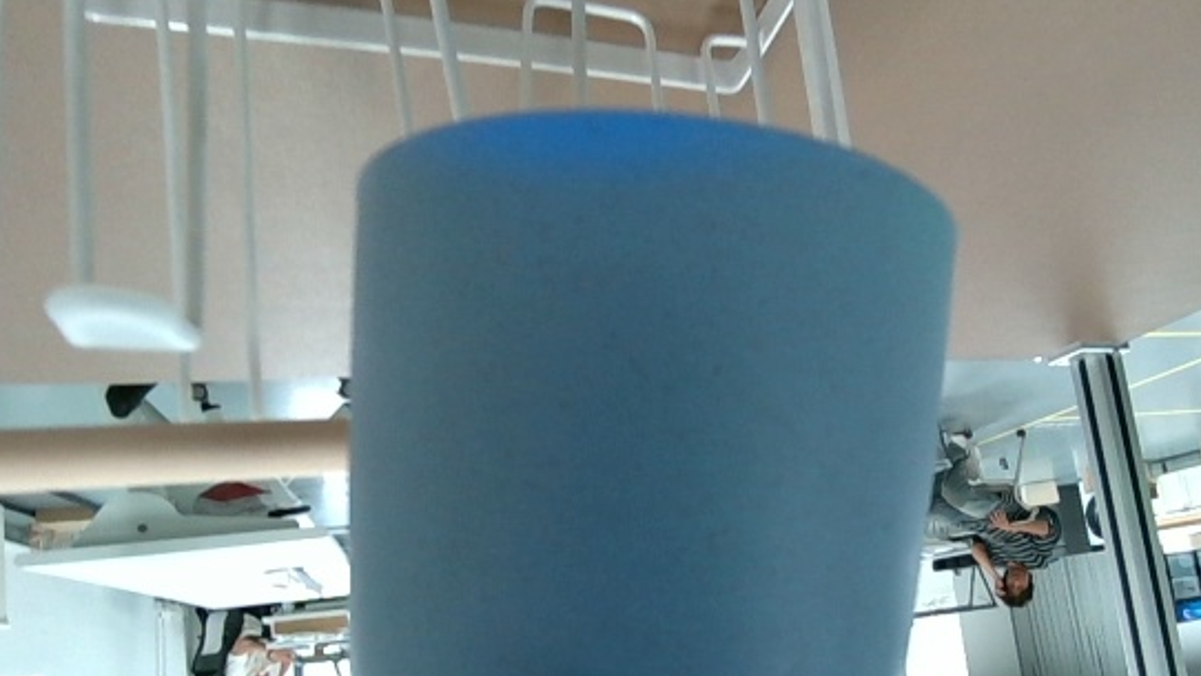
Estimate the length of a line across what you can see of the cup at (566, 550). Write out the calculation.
Actual size ≈ 6.3 cm
Edges: (351, 550), (918, 550)
Apparent size = 918 - 351 = 567 px
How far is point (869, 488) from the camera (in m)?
0.091
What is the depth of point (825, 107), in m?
0.246
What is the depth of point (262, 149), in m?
0.359
